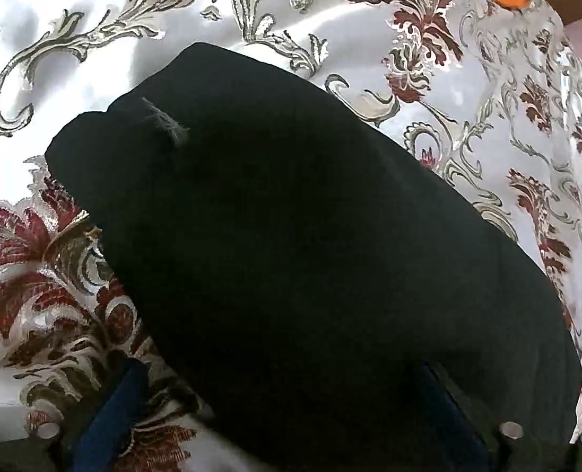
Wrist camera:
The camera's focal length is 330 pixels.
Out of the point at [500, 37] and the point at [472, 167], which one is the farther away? the point at [500, 37]
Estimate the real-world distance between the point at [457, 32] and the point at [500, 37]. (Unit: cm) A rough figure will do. 21 centimetres
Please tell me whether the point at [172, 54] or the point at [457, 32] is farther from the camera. the point at [457, 32]
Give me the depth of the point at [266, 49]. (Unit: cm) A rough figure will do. 16 centimetres
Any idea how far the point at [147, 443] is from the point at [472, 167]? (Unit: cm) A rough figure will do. 28 centimetres
